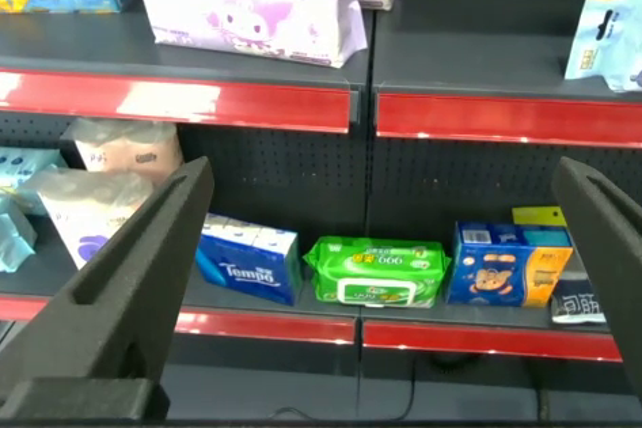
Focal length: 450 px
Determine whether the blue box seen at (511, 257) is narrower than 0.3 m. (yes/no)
Yes.
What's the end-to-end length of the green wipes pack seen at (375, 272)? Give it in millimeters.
180 mm.
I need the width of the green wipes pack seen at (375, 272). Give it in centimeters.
9.8 cm.
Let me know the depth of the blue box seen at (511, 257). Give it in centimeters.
62.2 cm.
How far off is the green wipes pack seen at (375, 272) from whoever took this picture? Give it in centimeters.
62.4 cm.
